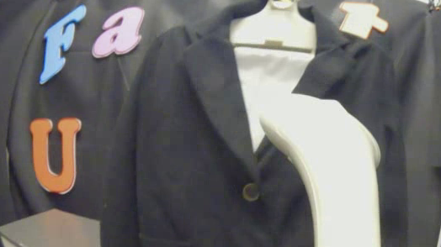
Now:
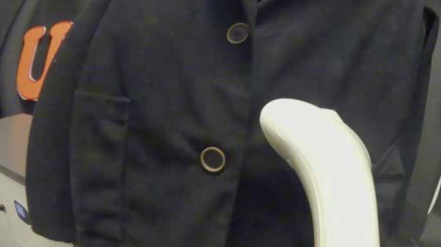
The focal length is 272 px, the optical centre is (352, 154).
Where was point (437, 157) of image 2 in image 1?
[433, 214]
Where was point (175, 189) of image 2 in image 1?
out of view
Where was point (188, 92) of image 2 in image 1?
[229, 237]
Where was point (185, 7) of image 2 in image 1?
[202, 170]
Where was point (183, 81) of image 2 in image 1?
[223, 230]
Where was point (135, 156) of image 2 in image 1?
out of view
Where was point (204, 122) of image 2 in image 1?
out of view
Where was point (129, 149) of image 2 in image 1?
out of view
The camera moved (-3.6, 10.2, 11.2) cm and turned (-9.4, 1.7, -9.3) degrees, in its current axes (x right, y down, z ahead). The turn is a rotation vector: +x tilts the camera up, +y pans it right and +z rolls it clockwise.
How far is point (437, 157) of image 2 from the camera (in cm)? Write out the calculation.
Match in image 1: (433, 214)
Lens distortion: too large to triangulate
Estimated depth ≈ 87.7 cm
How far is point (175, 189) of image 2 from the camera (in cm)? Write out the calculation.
Match in image 1: out of view, so can't triangulate
Estimated depth ≈ 19.8 cm
